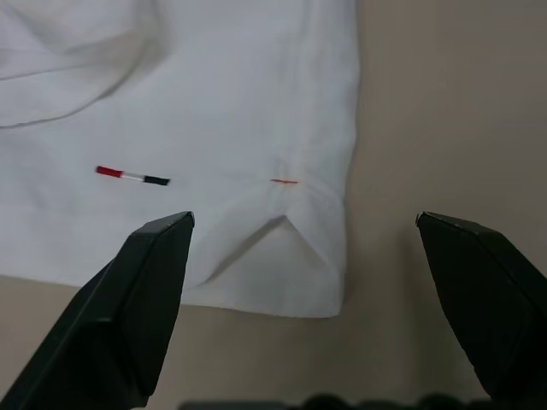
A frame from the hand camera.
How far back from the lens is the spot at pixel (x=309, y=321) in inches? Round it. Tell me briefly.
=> It's 4 inches away.
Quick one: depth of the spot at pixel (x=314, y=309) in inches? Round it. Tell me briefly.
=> Estimated at 4 inches.
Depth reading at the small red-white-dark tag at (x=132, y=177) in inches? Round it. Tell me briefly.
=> About 6 inches.
